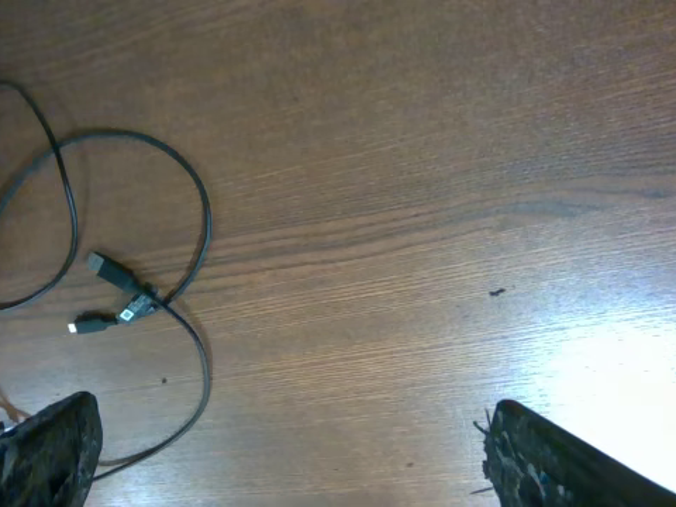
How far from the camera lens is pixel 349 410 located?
1.115 feet

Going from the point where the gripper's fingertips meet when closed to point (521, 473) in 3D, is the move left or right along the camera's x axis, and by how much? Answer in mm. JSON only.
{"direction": "right", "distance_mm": 41}

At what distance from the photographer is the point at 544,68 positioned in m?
0.286

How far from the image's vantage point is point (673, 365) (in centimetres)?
31.5

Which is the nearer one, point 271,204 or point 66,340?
point 271,204

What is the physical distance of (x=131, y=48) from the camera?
301 millimetres

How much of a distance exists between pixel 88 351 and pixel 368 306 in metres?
0.225

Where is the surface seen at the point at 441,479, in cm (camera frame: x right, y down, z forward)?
(7.6, 16.8, 34.5)

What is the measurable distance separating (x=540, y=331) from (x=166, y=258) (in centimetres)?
26.5

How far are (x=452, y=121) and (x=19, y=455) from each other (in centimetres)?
28.4

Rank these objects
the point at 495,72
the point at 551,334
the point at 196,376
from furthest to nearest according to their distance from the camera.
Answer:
the point at 196,376
the point at 551,334
the point at 495,72

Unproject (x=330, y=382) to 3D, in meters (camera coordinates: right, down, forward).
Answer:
(-0.006, 0.095, 0.337)

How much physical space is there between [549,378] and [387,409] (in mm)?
112

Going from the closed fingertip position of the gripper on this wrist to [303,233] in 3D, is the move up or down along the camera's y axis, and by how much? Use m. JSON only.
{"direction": "up", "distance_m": 0.049}

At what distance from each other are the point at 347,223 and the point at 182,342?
0.510 ft

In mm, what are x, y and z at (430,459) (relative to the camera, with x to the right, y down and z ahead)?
(67, 152, 343)

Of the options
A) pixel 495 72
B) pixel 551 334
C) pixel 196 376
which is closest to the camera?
pixel 495 72

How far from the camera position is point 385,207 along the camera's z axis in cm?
30.9

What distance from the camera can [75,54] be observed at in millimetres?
304

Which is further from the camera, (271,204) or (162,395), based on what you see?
(162,395)

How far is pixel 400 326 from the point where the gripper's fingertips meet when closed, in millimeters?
236

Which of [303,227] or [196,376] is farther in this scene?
[196,376]

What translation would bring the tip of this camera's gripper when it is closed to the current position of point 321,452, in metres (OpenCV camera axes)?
(-0.004, 0.118, 0.254)

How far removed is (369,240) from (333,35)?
0.439ft

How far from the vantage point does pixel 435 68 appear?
29.0 cm

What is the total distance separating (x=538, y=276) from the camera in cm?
31.0

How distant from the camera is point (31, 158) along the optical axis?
0.321m
